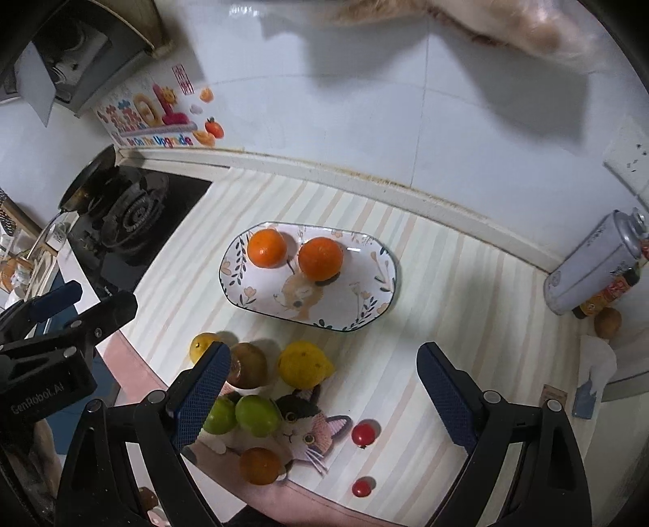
Operator: What's the depth to pixel <381, 266>?
[A] 0.367 metres
[B] 0.254 metres
[C] 0.529 metres
Robot: [A] 0.367 metres
Operator: Say whether pixel <178, 85> is located less than 0.3 metres from the camera that shot this.
[A] Yes
[B] No
Robot: [B] No
Operator: Estimate the distance from the camera to pixel <453, 81>.
[A] 0.198 metres
[B] 0.315 metres
Robot: [A] 0.198 metres
Operator: How far back from the lens is pixel <256, 117>?
[A] 0.397 metres
[B] 0.127 metres
[C] 0.224 metres
Robot: [A] 0.397 metres
Operator: Where along the depth axis is pixel <463, 228>, counting from the camera?
[A] 0.388 metres
[B] 0.228 metres
Robot: [A] 0.388 metres
Operator: From the camera, how far is pixel <332, 146>?
[A] 0.728 metres
[B] 0.394 metres
Robot: [B] 0.394 metres
Operator: Can you tell how far pixel <437, 297> is from the camera?
[A] 0.774 metres
[B] 0.073 metres
[C] 0.353 metres
[D] 0.161 metres
Robot: [C] 0.353 metres
